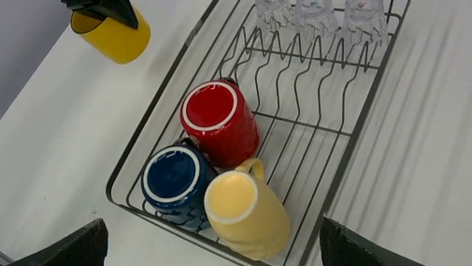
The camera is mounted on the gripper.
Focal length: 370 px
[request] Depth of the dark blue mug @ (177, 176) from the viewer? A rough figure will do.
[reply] 42 cm
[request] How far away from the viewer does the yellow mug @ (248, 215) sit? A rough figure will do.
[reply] 35 cm
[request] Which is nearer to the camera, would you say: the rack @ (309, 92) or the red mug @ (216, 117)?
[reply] The red mug
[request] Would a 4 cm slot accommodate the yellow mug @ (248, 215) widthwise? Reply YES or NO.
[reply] NO
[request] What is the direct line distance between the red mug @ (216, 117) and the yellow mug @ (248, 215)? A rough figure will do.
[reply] 14 cm
